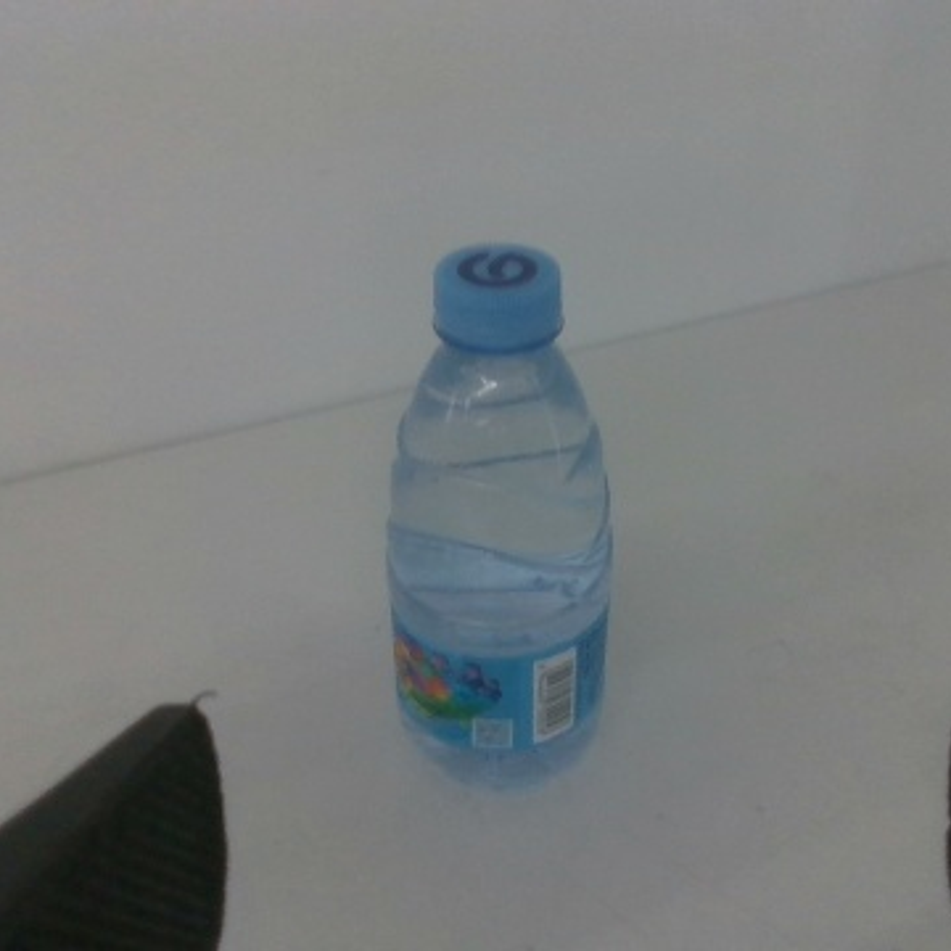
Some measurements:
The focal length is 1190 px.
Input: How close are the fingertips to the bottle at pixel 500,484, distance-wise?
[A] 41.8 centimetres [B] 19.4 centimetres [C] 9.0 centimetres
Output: [B] 19.4 centimetres
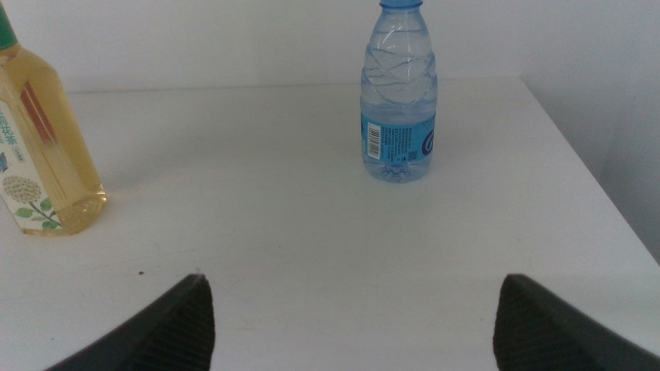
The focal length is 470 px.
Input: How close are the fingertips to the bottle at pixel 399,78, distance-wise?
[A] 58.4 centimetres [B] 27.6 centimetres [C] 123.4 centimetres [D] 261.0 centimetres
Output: [B] 27.6 centimetres
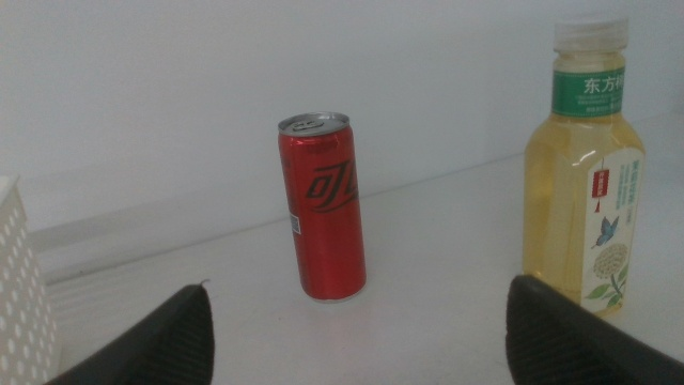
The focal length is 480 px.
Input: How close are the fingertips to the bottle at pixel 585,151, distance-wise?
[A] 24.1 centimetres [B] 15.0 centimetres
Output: [A] 24.1 centimetres
